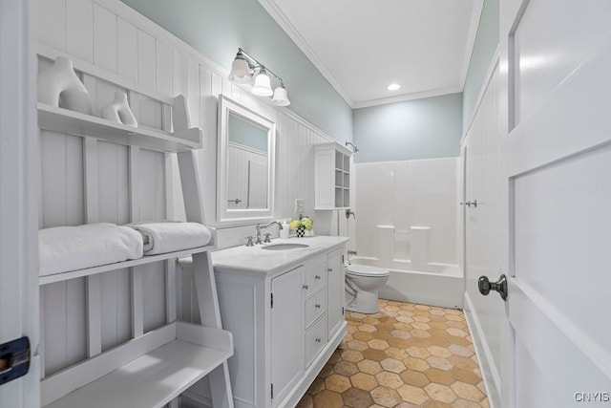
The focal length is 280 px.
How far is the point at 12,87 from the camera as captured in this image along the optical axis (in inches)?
15.1

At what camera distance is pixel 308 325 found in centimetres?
167

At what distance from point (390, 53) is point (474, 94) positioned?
3.08 ft

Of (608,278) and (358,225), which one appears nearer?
(608,278)

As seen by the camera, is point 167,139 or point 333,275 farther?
point 333,275

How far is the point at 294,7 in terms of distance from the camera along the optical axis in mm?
2223

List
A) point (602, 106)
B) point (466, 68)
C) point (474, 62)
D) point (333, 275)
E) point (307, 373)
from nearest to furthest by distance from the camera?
point (602, 106) → point (307, 373) → point (333, 275) → point (474, 62) → point (466, 68)

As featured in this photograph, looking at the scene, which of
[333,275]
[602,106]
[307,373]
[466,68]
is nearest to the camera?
[602,106]

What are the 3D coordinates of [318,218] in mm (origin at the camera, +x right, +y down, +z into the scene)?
(140, 156, 3004)

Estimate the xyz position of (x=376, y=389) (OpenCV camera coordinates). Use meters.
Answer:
(0.45, 1.17, 1.75)

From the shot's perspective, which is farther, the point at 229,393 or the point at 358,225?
the point at 358,225

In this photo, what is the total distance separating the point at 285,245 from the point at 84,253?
1.39m

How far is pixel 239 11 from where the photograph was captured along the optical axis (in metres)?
1.84

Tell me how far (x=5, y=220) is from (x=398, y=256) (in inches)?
155

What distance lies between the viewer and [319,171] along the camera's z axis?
2.97 m

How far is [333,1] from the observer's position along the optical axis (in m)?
2.15

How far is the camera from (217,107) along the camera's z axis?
1.67 m

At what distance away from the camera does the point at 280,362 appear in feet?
4.47

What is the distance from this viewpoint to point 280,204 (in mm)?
2342

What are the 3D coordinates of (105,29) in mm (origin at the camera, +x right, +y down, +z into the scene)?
(-792, -692, 1095)

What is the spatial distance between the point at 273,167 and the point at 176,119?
995 mm

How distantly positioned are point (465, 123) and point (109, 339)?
3706 millimetres

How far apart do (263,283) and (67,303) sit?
2.31ft
